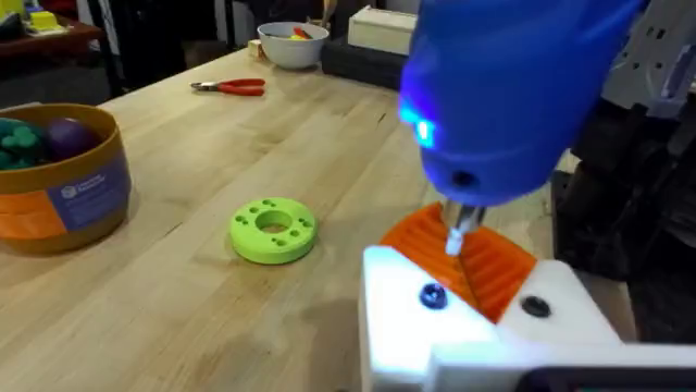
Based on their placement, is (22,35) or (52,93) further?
(52,93)

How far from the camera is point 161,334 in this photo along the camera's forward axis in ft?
1.037

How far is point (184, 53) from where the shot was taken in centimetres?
235.6

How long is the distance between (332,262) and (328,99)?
43.1 centimetres

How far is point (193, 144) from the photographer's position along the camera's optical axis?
567mm

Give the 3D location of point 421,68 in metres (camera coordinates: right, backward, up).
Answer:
(0.018, -0.091, 0.030)

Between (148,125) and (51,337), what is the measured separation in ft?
1.235

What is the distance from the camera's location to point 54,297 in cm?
33.7

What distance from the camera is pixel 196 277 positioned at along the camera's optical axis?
367mm

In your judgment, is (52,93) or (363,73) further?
(52,93)

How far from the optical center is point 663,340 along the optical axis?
124.9cm

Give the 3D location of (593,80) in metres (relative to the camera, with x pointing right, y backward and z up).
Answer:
(0.053, -0.084, 0.025)

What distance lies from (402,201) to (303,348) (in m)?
0.235

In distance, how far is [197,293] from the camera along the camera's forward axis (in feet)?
1.155

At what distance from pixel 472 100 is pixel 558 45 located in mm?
19

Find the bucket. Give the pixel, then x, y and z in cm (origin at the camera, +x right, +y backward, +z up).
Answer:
(61, 180), at (-23.8, -33.3, 1.7)

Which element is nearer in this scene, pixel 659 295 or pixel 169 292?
pixel 169 292

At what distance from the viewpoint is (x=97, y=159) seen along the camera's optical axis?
1.152 feet
